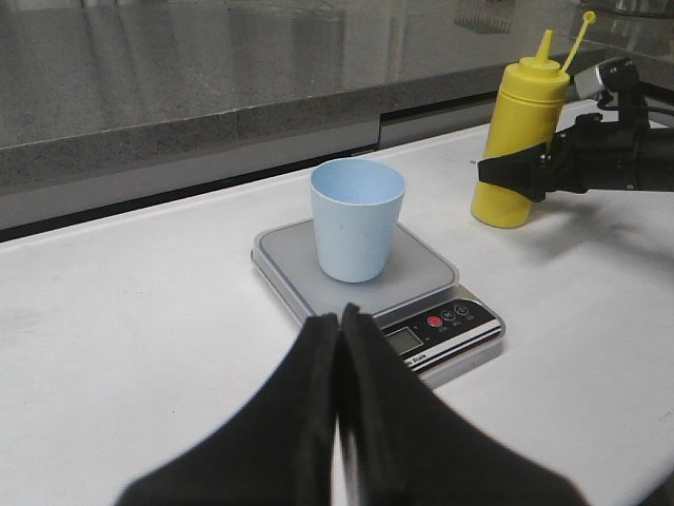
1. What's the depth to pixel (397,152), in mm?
approx. 735 millimetres
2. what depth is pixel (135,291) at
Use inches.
approx. 18.3 inches
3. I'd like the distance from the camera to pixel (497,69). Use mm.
approx. 789 millimetres
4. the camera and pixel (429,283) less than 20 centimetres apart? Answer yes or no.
no
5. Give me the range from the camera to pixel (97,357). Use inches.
approx. 15.7 inches
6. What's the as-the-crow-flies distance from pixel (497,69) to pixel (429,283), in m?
approx. 0.487 metres
